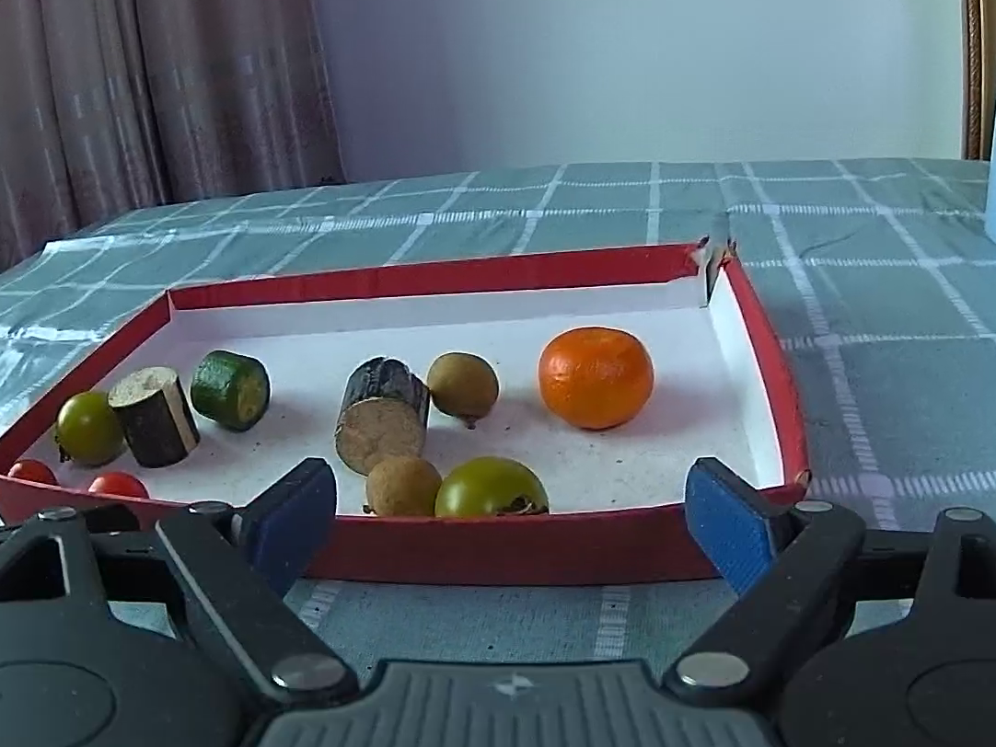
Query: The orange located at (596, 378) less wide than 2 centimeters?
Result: No
